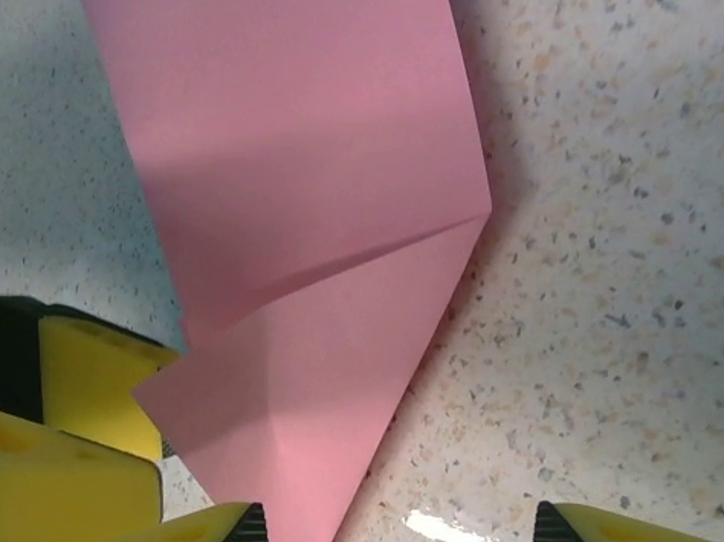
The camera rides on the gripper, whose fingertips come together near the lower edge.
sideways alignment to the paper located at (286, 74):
Left 3.3 centimeters
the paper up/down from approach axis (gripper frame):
Up 5.7 centimeters
